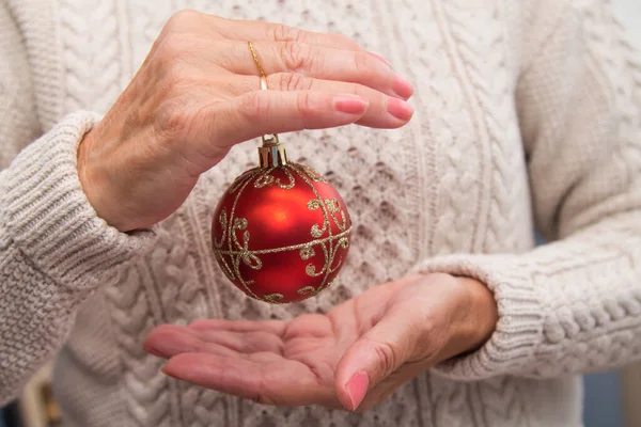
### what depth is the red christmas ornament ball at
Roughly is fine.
The distance between the lens and the red christmas ornament ball is 0.43 m.

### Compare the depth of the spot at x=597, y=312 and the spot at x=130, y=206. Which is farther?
In terms of distance to the camera, between the spot at x=597, y=312 and the spot at x=130, y=206 the larger belongs to the spot at x=597, y=312.

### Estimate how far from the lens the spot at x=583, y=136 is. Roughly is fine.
Seen from the camera, the spot at x=583, y=136 lies at a depth of 0.60 m.

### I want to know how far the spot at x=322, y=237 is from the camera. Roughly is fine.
The spot at x=322, y=237 is at a depth of 0.43 m.

